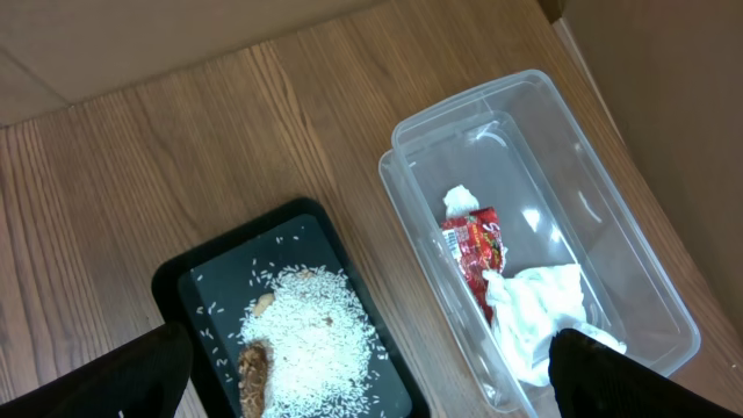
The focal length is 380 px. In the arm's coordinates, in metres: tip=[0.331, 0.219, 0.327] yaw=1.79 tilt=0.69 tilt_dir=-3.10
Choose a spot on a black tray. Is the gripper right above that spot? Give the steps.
Black tray: pixel (204, 278)
Going straight down, the gripper lands at: (328, 306)
Error right in the picture: about -0.133 m
Error up in the picture: about 0.029 m
Picture right, in the arm's axes = (cos(yaw), sin(yaw)) = (cos(1.79), sin(1.79)) = (-0.217, 0.976)
Picture up, in the arm's axes = (-sin(yaw), cos(yaw)) = (-0.976, -0.217)
Move = error right * picture right + error up * picture up = -0.133 * (-0.217, 0.976) + 0.029 * (-0.976, -0.217) = (0.001, -0.136) m
Goal = tip + move = (0.331, 0.219) + (0.001, -0.136) = (0.332, 0.083) m
Distance to move = sqrt(0.001^2 + (-0.136)^2) = 0.136 m
Lined up (within 0.02 m)? 0.136 >= 0.02, so no
